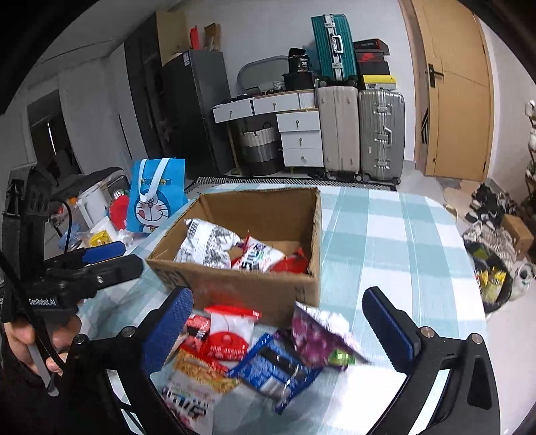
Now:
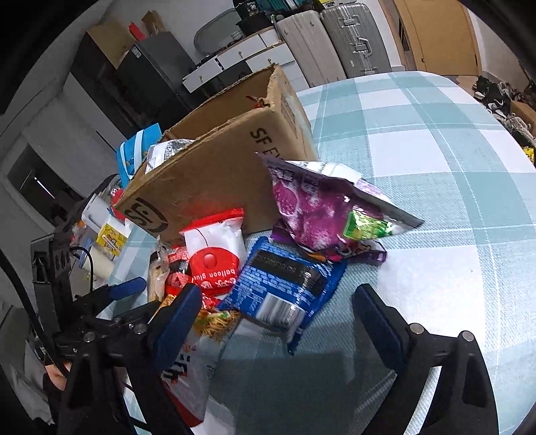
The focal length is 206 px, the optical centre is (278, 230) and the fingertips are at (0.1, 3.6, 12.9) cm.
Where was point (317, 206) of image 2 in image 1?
[317, 339]
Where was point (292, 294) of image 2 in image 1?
[287, 381]
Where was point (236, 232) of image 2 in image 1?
[251, 325]
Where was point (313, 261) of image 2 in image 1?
[302, 363]
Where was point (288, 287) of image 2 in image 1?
[285, 376]
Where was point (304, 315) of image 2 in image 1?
[290, 393]
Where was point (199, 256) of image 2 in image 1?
[219, 335]
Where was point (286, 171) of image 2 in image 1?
[306, 315]
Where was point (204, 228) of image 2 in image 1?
[229, 316]
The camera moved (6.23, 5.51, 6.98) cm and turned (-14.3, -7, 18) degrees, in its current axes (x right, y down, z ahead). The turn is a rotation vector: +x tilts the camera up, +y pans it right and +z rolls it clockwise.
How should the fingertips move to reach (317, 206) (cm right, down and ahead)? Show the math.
In image 1: (317, 339)
Lens distortion: too large to triangulate
Estimated depth ≈ 12.2 cm
Right of the camera = (x - centre x) * depth / focal length = (317 - 278) * 12.2 / 206 = 2.3 cm
Down from the camera = (y - centre y) * depth / focal length = (206 - 230) * 12.2 / 206 = -1.4 cm
Offset = (right, down, depth) - fingertips = (2.3, -1.4, 12.2) - (0.1, 3.6, 12.9) = (2.2, -5.0, -0.7) cm
Between the fingers? no
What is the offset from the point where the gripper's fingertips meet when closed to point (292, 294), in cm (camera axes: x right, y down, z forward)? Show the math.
In image 1: (287, 381)
Lens distortion: too large to triangulate
Estimated depth ≈ 12.4 cm
Right of the camera ≈ 0.9 cm
Down from the camera ≈ 4.0 cm
Offset = (right, down, depth) - fingertips = (0.9, 4.0, 12.4) - (0.1, 3.6, 12.9) = (0.8, 0.4, -0.5) cm
Between the fingers? yes
